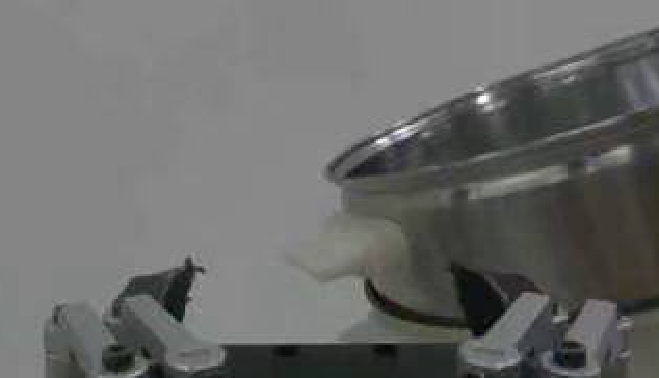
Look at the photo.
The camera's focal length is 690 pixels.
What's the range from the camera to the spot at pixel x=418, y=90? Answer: 68.3 centimetres from the camera.
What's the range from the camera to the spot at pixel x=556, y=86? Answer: 50.0 centimetres from the camera.
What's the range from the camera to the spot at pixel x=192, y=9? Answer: 62.3 centimetres from the camera.
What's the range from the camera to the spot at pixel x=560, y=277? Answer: 27.3 centimetres from the camera.
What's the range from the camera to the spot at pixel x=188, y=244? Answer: 65.7 centimetres from the camera.
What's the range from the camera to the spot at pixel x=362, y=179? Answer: 32.8 centimetres from the camera.
